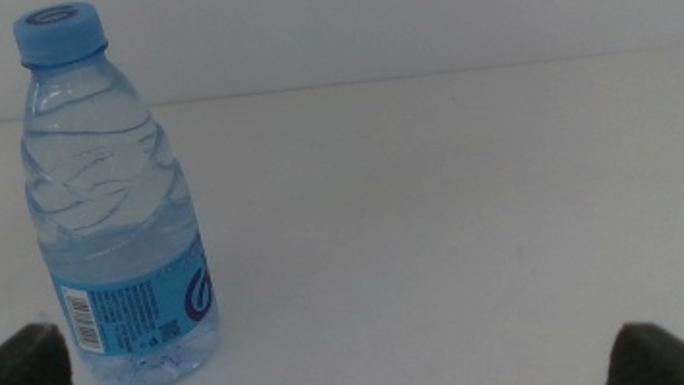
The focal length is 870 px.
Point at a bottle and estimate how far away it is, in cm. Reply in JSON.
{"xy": [109, 202], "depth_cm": 34.0}
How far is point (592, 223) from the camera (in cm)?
45.4
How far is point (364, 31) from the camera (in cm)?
62.7
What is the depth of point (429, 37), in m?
0.626
